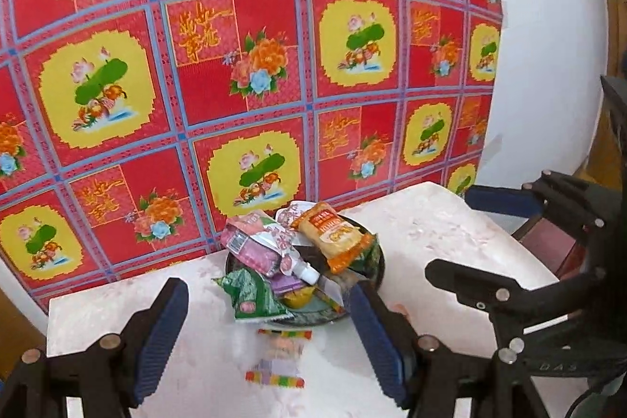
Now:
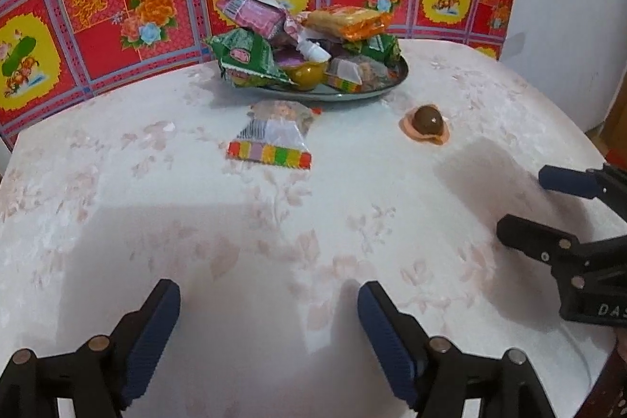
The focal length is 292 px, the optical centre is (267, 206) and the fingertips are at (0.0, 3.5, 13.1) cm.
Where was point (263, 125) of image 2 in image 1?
[269, 363]
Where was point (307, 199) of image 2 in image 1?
[303, 412]
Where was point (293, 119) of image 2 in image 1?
[291, 352]
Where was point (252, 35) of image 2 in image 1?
[254, 279]
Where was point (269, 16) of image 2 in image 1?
[267, 256]
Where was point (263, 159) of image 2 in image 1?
[271, 383]
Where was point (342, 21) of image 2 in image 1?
[330, 251]
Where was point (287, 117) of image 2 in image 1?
[286, 352]
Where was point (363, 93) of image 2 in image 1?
[345, 312]
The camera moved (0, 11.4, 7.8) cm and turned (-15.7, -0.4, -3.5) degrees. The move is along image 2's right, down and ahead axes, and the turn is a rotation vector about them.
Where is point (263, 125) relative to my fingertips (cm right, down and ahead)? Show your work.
In image 1: (269, 363)
Lens distortion: too large to triangulate
Depth by eye ≈ 16.8 cm
Right of the camera = (x − centre x) × depth / focal length = (263 − 267) × 16.8 / 292 = -0.2 cm
Down from the camera = (y − centre y) × depth / focal length = (125 − 206) × 16.8 / 292 = -4.7 cm
Offset = (right, down, depth) − fingertips = (-0.2, -4.7, 16.8) − (0.0, 3.5, 13.1) = (-0.2, -8.2, 3.7) cm
Between the fingers? no
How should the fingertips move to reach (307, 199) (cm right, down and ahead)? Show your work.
In image 1: (303, 412)
Lens distortion: too large to triangulate
Depth by eye ≈ 15.5 cm
Right of the camera = (x − centre x) × depth / focal length = (307 − 267) × 15.5 / 292 = 2.1 cm
Down from the camera = (y − centre y) × depth / focal length = (199 − 206) × 15.5 / 292 = -0.4 cm
Offset = (right, down, depth) − fingertips = (2.1, -0.4, 15.5) − (0.0, 3.5, 13.1) = (2.1, -3.9, 2.4) cm
Between the fingers? no
